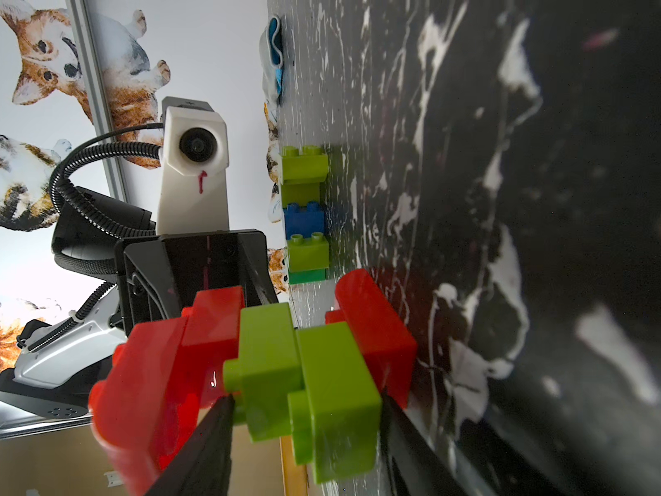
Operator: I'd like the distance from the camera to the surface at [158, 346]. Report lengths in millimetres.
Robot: 87 mm.
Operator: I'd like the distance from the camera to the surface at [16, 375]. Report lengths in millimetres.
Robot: 290 mm.
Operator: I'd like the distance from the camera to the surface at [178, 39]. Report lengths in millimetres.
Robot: 652 mm.
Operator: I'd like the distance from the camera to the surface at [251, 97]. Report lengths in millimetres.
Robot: 712 mm.
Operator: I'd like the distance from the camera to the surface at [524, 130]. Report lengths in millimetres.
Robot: 48 mm.
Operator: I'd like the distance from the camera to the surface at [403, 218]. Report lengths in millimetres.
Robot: 90 mm.
